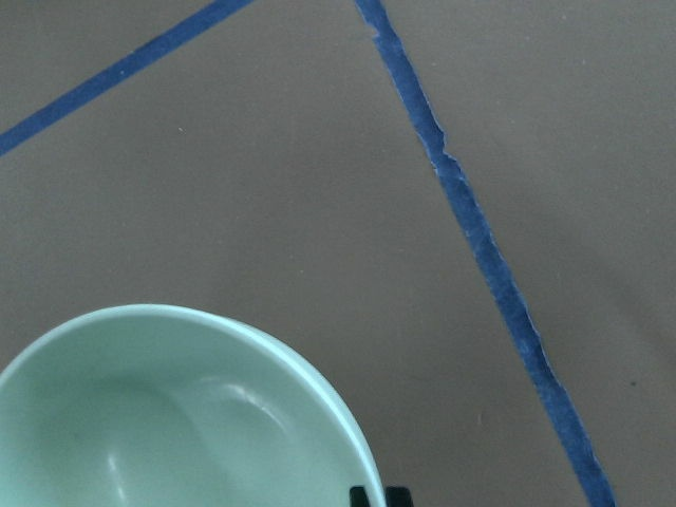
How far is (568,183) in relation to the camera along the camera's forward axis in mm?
184

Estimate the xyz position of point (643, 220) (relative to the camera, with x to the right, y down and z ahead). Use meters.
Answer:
(0.111, -0.012, 0.178)

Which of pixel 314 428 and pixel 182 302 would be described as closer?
pixel 314 428

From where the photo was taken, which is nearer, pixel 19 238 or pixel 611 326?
pixel 611 326

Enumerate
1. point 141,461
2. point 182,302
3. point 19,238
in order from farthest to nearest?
point 19,238 > point 182,302 > point 141,461

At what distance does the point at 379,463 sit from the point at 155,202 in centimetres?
15.0

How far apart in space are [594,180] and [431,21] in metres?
0.089

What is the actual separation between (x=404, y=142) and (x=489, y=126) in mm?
34

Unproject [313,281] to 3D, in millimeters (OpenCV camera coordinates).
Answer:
(-11, 12, 206)

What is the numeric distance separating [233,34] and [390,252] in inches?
4.68

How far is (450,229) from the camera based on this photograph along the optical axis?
7.62 inches

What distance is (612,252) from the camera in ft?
0.592

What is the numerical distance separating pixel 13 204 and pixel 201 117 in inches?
4.27

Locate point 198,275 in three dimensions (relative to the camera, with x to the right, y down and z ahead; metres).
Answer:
(-0.063, 0.010, 0.218)

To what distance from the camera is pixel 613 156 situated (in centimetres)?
18.1

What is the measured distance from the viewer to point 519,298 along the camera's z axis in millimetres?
187

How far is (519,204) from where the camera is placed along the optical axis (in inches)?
7.39

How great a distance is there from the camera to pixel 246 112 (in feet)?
0.701

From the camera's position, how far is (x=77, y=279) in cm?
23.2

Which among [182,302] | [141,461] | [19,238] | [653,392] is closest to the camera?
[653,392]

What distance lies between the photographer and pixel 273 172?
0.211 m

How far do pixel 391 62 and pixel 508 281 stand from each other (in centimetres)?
10.0

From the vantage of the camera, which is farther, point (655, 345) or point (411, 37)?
point (411, 37)
